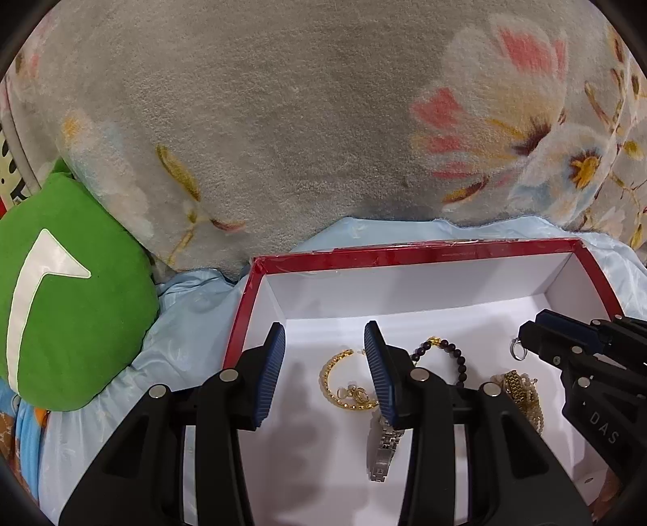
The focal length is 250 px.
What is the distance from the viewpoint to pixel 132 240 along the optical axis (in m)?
0.250

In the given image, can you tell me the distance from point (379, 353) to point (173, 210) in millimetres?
253

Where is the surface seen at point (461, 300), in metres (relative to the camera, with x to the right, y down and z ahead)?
(0.140, 0.038, 0.223)

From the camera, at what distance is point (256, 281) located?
0.186m

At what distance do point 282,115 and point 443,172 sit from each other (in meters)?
0.156

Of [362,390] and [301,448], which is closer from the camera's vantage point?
[301,448]

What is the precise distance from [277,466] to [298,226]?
0.235m

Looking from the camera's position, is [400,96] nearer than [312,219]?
Yes

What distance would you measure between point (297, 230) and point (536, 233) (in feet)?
0.993

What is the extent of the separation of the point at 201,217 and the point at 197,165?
6.8 centimetres

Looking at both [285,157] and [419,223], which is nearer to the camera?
[285,157]

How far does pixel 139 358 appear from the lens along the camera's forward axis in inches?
9.00

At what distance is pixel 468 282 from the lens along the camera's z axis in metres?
0.204

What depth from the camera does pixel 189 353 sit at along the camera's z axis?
211 millimetres

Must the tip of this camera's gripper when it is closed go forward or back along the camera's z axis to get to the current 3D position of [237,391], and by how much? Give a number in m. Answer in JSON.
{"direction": "back", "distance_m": 0.061}

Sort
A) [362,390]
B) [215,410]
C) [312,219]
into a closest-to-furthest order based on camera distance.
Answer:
[215,410], [362,390], [312,219]

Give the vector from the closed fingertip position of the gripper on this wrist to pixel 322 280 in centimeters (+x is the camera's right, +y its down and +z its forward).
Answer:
(0.0, -2.0, 7.4)

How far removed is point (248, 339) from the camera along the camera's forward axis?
0.164 m

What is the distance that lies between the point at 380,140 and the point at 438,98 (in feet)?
0.210

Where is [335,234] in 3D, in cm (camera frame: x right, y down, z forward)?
(1.3, -2.9, 25.2)

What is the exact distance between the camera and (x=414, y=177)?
0.218 metres

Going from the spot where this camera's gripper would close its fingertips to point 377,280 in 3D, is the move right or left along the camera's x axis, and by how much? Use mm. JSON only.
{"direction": "right", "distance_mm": 46}

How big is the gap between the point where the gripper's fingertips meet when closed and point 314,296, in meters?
0.091

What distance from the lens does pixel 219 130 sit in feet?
0.563

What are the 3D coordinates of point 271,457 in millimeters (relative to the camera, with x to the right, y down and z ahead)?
(-42, 158, 154)

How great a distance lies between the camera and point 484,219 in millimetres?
256

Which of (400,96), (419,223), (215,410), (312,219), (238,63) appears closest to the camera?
(215,410)
